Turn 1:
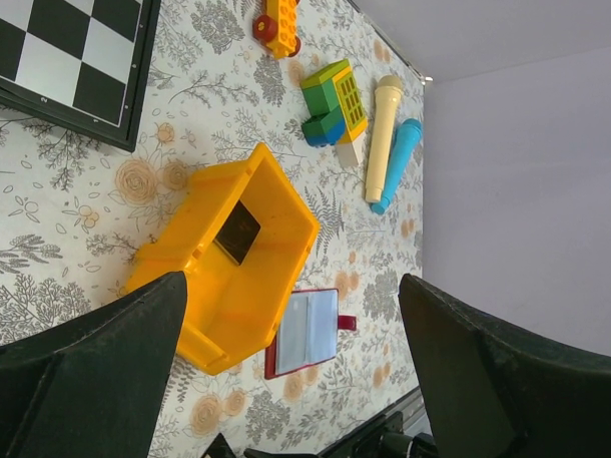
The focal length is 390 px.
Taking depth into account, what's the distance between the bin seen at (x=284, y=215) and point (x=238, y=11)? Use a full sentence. The estimated distance from point (x=238, y=11) to the bin seen at (x=284, y=215) is 23.9 centimeters.
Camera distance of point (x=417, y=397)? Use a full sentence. The image puts point (x=417, y=397) at a depth of 87.1 centimeters.
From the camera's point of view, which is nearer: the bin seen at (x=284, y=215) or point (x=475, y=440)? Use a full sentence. Checking the bin seen at (x=284, y=215) against point (x=475, y=440), the one with less depth is point (x=475, y=440).
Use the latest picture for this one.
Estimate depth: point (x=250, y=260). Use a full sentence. Measured from the camera, point (x=250, y=260) is 42.5 centimeters away.
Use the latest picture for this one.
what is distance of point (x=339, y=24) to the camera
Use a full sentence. The range from the camera to point (x=339, y=24) is 62.5 centimeters.
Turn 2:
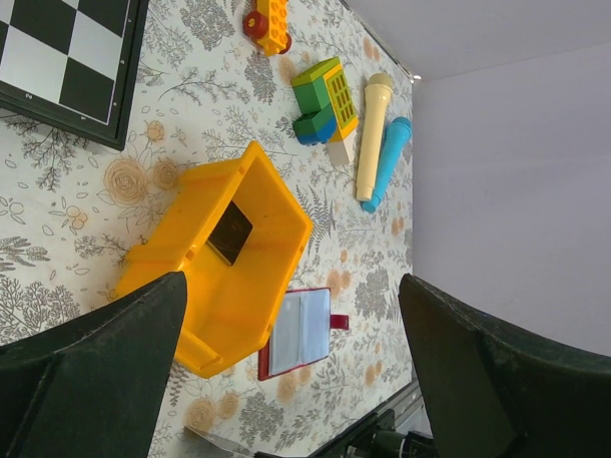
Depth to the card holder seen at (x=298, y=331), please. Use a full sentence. The card holder seen at (x=298, y=331) has a depth from the camera of 51.7 centimeters.
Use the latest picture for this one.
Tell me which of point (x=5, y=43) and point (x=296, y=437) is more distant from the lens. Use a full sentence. Between point (x=5, y=43) and point (x=296, y=437), the more distant from the lens is point (x=296, y=437).
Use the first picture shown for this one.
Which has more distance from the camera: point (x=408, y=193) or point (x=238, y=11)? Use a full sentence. Comparing how far point (x=238, y=11) and point (x=408, y=193) are from the camera, the farther is point (x=408, y=193).
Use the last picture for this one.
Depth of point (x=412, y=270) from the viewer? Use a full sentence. Point (x=412, y=270) sits 93.9 centimeters from the camera.
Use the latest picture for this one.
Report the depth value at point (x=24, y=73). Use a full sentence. Looking through the camera, point (x=24, y=73) is about 24.3 centimeters away.
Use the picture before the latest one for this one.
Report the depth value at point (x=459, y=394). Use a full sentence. The depth of point (x=459, y=394) is 9.6 centimeters.
